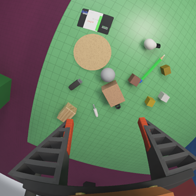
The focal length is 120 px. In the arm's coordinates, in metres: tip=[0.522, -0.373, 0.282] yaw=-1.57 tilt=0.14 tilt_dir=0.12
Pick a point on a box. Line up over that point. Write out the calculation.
Box: pixel (113, 93)
Going straight down, the gripper lands at: (99, 62)
Gap right in the picture ≈ 0.038 m
Gap up in the picture ≈ -0.080 m
Picture right, in the arm's axes = (cos(yaw), sin(yaw)) = (cos(-1.57), sin(-1.57)) = (0.001, -1.000)
Picture up, in the arm's axes = (-sin(yaw), cos(yaw)) = (1.000, 0.001)
Move = gap right × picture right + gap up × picture up = 0.038 × (0.001, -1.000) + (-0.080) × (1.000, 0.001) = (-0.080, -0.038) m
Target = tip + move = (0.522, -0.373) + (-0.080, -0.038) = (0.442, -0.411) m
Distance to move = √((-0.080)² + (-0.038)²) = 0.089 m
Lined up before the move (within 0.02 m)? 0.089 ≥ 0.02, so no
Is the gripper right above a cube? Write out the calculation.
Cube: pixel (134, 79)
Going straight down, the gripper lands at: (99, 62)
Gap right in the picture ≈ 0.098 m
Gap up in the picture ≈ -0.041 m
Picture right, in the arm's axes = (cos(yaw), sin(yaw)) = (cos(-1.57), sin(-1.57)) = (0.001, -1.000)
Picture up, in the arm's axes = (-sin(yaw), cos(yaw)) = (1.000, 0.001)
Move = gap right × picture right + gap up × picture up = 0.098 × (0.001, -1.000) + (-0.041) × (1.000, 0.001) = (-0.041, -0.098) m
Target = tip + move = (0.522, -0.373) + (-0.041, -0.098) = (0.481, -0.471) m
Distance to move = √((-0.041)² + (-0.098)²) = 0.106 m
Lined up (within 0.02 m)? 0.106 ≥ 0.02, so no
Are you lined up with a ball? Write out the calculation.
Ball: pixel (107, 75)
Going straight down, the gripper lands at: (99, 62)
Gap right in the picture ≈ 0.021 m
Gap up in the picture ≈ -0.025 m
Picture right, in the arm's axes = (cos(yaw), sin(yaw)) = (cos(-1.57), sin(-1.57)) = (0.001, -1.000)
Picture up, in the arm's axes = (-sin(yaw), cos(yaw)) = (1.000, 0.001)
Move = gap right × picture right + gap up × picture up = 0.021 × (0.001, -1.000) + (-0.025) × (1.000, 0.001) = (-0.025, -0.021) m
Target = tip + move = (0.522, -0.373) + (-0.025, -0.021) = (0.497, -0.394) m
Distance to move = √((-0.025)² + (-0.021)²) = 0.033 m
Lined up (within 0.02 m)? 0.033 ≥ 0.02, so no
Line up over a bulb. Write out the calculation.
Bulb: pixel (151, 44)
Going straight down, the gripper lands at: (99, 62)
Gap right in the picture ≈ 0.133 m
Gap up in the picture ≈ 0.063 m
Picture right, in the arm's axes = (cos(yaw), sin(yaw)) = (cos(-1.57), sin(-1.57)) = (0.001, -1.000)
Picture up, in the arm's axes = (-sin(yaw), cos(yaw)) = (1.000, 0.001)
Move = gap right × picture right + gap up × picture up = 0.133 × (0.001, -1.000) + 0.063 × (1.000, 0.001) = (0.063, -0.133) m
Target = tip + move = (0.522, -0.373) + (0.063, -0.133) = (0.585, -0.506) m
Distance to move = √(0.063² + (-0.133)²) = 0.147 m
Lined up before the move (within 0.02 m)? 0.147 ≥ 0.02, so no
